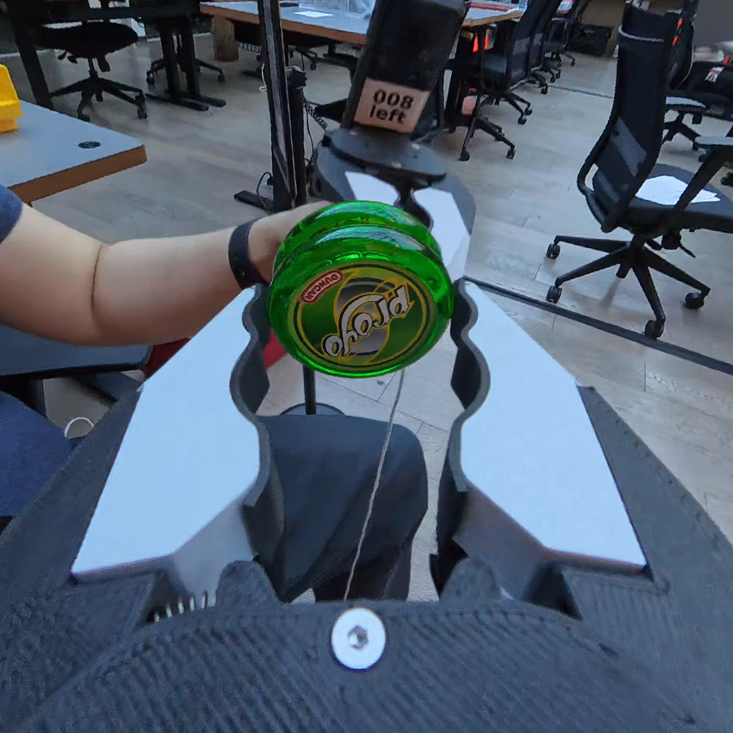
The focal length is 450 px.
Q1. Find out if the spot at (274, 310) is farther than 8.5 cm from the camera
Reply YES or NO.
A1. YES.

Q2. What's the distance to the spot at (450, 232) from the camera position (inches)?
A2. 8.3 in.

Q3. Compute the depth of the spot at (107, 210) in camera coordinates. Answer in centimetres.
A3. 207.5 cm.

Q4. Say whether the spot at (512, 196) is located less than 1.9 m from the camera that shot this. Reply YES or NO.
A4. NO.

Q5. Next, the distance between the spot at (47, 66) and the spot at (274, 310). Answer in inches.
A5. 200.0 in.

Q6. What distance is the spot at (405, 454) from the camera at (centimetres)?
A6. 59.9 cm.

